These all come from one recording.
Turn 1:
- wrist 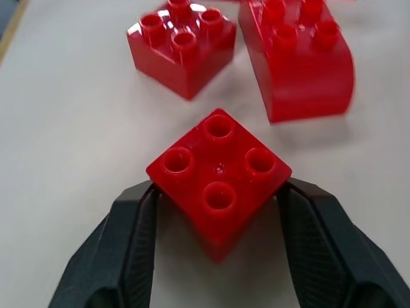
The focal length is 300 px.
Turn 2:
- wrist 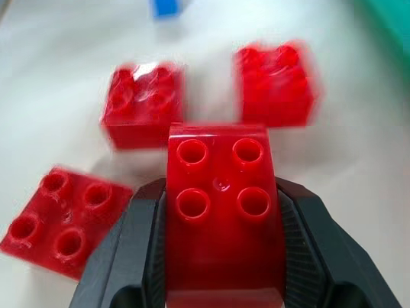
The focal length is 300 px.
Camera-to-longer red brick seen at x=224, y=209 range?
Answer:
77mm.
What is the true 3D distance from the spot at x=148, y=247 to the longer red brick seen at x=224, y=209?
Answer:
24mm.
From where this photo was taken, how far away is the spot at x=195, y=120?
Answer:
154mm.
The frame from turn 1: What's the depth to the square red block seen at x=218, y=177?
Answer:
85mm.
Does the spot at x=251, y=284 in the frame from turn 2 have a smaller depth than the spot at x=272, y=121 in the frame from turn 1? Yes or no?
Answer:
Yes.
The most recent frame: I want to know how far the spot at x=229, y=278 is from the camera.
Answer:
72mm.
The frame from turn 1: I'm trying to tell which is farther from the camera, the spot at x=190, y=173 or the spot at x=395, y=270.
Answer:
The spot at x=190, y=173.
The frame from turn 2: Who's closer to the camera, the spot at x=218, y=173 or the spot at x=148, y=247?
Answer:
The spot at x=148, y=247.
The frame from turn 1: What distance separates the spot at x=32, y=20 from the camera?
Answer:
170mm.
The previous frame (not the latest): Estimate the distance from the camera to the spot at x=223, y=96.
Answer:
133mm.
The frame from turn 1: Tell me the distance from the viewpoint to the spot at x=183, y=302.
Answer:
86mm.
